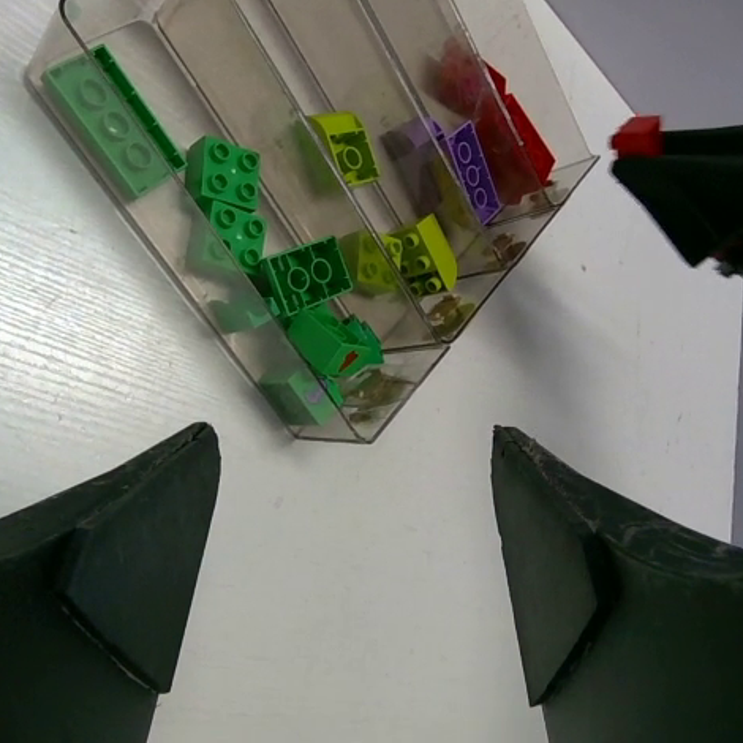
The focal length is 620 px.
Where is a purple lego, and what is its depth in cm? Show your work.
Position in the image: (467, 150)
Endpoints: (458, 128), (489, 220)
Apparent size = sqrt((489 - 458)^2 + (220 - 128)^2) = 97 px
Actual size: about 6.4 cm
Distance = focal length * actual size / apparent size = 620 * 6.4 / 97 = 40.9 cm
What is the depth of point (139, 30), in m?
0.313
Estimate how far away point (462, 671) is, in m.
0.432
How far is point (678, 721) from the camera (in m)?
0.063
